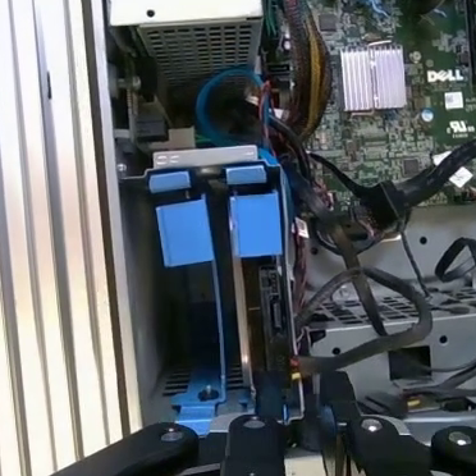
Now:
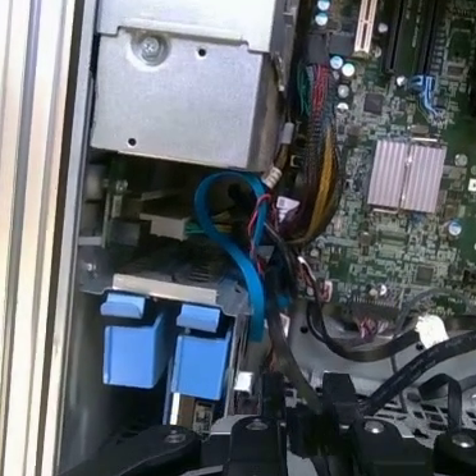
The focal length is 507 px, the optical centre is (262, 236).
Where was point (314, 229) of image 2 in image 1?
[313, 118]
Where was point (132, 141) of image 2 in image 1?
[150, 12]
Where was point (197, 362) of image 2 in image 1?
[253, 220]
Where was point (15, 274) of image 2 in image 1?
[10, 273]
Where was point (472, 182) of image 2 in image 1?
[430, 74]
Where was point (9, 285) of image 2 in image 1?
[5, 287]
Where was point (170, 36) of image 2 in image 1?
out of view
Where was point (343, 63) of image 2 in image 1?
out of view
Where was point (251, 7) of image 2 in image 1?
out of view
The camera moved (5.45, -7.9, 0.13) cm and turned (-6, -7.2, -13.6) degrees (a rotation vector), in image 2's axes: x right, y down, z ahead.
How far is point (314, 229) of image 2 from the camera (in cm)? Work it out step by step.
Same point in image 1: (313, 118)
Lens distortion: small
With the camera's turn undone = (313, 118) rotated by (6, 7.2, 13.6) degrees = (415, 81)
Disparity in y = 81 - 229 = -148 px
Pixels from centre = 81 - 236 = -155 px
Depth = (focal length * move down - pixels from centre * move ahead) / disparity = (507 * (-7.9) - (-155) * 0.13) / (-148) = (-4005.3 - (-20.15)) / (-148) = -3985.15 / (-148) = 26.9 cm
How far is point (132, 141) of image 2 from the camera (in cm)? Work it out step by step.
Same point in image 1: (150, 12)
Lens distortion: small
With the camera's turn undone = (150, 12) rotated by (6, 7.2, 13.6) degrees = (275, -65)
Disparity in y = -65 - 141 = -206 px
Pixels from centre = -65 - 236 = -301 px
Depth = (focal length * move down - pixels from centre * move ahead) / disparity = (507 * (-7.9) - (-301) * 0.13) / (-206) = (-4005.3 - (-39.13)) / (-206) = -3966.17 / (-206) = 19.3 cm
